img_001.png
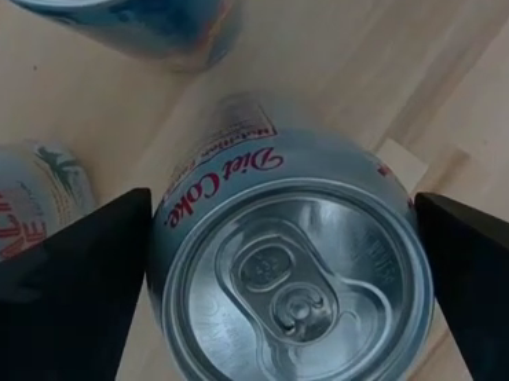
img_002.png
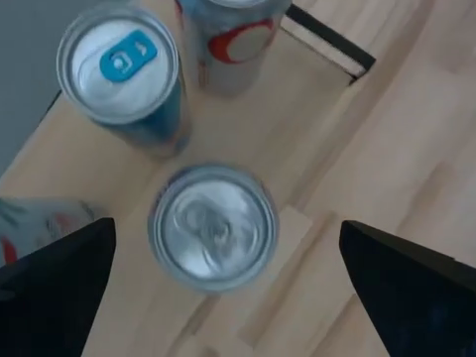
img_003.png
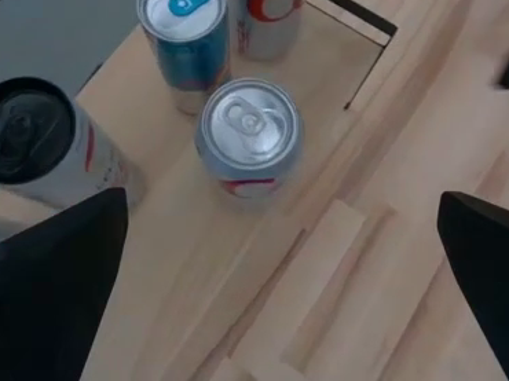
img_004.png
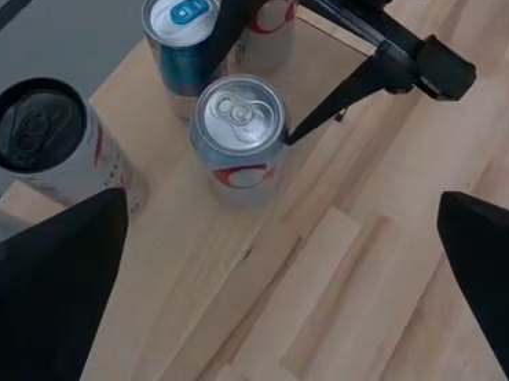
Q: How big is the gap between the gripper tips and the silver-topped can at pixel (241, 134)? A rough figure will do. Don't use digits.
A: Sixteen centimetres.
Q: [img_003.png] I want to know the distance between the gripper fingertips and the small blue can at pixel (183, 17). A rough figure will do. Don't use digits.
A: Eighteen centimetres.
